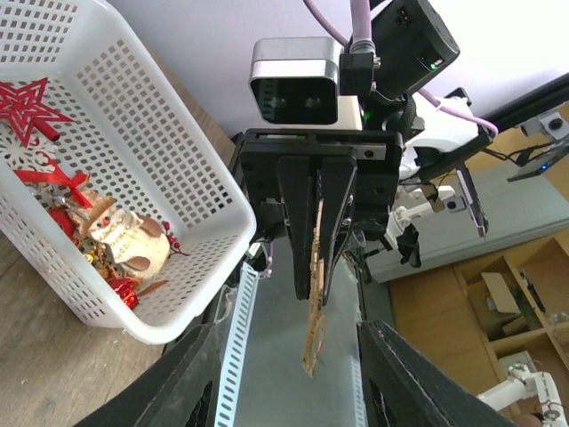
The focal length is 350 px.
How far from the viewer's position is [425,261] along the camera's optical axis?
10.987 ft

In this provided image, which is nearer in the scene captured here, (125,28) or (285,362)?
(125,28)

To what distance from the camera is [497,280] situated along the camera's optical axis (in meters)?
3.050

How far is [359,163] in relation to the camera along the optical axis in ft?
0.731

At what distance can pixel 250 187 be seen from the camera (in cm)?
23.7

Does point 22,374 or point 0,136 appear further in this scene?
point 0,136

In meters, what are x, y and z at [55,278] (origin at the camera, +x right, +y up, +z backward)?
(-0.203, -0.054, -0.301)

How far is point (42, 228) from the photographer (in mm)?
241

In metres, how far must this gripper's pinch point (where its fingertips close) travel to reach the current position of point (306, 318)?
0.628

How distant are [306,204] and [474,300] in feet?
11.411

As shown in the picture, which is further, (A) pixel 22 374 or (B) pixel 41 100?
(B) pixel 41 100

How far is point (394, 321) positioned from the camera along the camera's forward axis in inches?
135.50

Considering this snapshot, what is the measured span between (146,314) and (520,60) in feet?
2.640

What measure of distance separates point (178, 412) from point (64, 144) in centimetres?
42.9

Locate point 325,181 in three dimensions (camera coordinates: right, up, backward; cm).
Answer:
(2.1, 2.0, -19.7)

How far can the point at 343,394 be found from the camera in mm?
688

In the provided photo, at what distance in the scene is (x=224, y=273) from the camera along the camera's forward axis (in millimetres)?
383

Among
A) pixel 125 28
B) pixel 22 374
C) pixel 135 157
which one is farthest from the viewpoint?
pixel 135 157

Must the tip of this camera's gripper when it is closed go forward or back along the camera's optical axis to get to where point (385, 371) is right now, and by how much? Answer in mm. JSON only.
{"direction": "back", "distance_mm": 23}

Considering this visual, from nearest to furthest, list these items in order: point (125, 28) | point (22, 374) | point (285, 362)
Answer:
point (22, 374) < point (125, 28) < point (285, 362)

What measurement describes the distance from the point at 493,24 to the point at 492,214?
118.84 inches

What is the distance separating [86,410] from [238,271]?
0.297 meters

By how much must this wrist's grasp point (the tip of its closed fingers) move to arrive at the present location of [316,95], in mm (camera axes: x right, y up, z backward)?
(14, 94, -75)

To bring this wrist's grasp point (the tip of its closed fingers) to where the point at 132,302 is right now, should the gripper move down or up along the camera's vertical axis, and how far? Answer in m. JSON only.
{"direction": "down", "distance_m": 0.051}

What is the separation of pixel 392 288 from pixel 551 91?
3155 millimetres

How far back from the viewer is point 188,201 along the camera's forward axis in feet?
1.604

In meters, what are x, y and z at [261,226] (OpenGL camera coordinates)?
(-0.039, -0.014, -0.517)
